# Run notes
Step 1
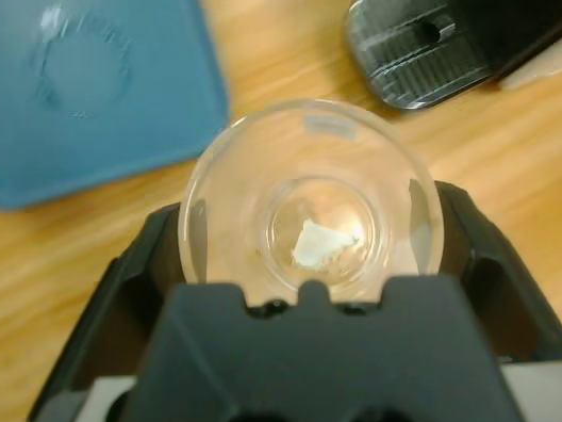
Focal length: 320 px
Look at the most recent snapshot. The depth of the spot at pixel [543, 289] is 0.210m.
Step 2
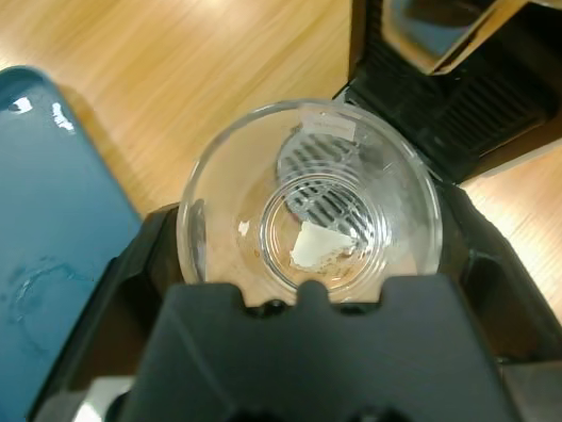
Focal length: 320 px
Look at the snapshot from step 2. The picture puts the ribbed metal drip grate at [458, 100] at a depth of 0.112m.
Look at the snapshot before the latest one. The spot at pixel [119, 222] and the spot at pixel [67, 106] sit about 0.080m from each other.
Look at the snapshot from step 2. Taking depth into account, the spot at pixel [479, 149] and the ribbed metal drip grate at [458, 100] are 0.027m apart.
